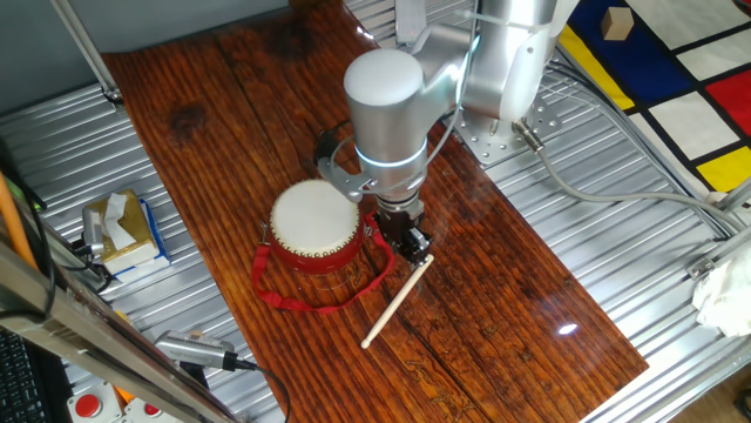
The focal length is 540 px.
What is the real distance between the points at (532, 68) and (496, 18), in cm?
7.4
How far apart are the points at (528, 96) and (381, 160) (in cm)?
20.2
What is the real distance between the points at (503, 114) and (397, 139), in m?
0.141
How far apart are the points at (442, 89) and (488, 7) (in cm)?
10.9
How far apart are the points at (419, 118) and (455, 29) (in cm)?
13.8
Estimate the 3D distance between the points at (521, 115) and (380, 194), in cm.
22.1
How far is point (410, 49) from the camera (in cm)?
61.5
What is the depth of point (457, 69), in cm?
67.9
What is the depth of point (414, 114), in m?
0.663
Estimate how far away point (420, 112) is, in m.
0.670
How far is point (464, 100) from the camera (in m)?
0.705
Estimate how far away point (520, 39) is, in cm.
64.4
